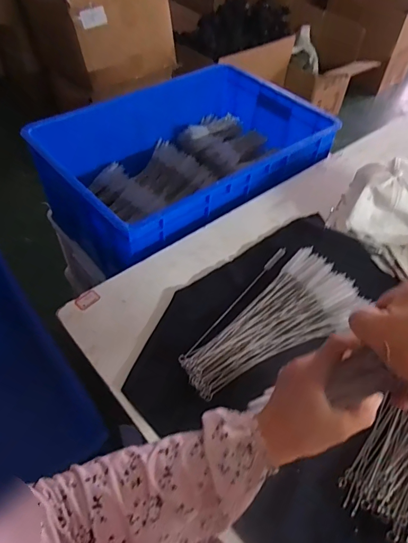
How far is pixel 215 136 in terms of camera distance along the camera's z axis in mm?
1096

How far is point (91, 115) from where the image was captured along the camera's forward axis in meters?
0.931

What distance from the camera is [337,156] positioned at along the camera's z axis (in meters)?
0.934

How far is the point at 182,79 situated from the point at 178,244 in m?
0.563

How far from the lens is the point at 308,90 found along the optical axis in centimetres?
207.7

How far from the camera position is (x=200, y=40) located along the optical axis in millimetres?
1726

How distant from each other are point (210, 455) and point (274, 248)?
444 millimetres

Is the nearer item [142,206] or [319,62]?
[142,206]

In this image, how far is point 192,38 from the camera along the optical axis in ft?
5.717

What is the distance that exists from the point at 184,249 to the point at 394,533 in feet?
1.604

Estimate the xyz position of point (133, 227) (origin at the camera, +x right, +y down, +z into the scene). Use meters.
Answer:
(-0.119, -0.074, 0.688)

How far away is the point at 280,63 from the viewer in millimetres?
1980

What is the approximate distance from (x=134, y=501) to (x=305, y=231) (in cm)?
55.0

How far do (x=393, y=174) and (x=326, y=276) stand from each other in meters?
0.226

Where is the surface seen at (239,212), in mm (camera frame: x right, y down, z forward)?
(68, -114, 787)

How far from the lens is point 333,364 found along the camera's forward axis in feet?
1.153

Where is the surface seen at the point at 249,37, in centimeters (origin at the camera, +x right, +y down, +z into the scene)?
(19.5, -100.9, 175.7)

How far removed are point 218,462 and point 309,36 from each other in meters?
2.436

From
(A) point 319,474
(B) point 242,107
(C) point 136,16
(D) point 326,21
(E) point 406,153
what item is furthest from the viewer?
(D) point 326,21

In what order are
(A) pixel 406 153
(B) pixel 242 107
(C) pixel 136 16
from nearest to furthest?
(A) pixel 406 153
(B) pixel 242 107
(C) pixel 136 16

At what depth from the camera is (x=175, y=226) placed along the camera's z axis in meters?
0.754

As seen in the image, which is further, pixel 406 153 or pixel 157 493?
pixel 406 153
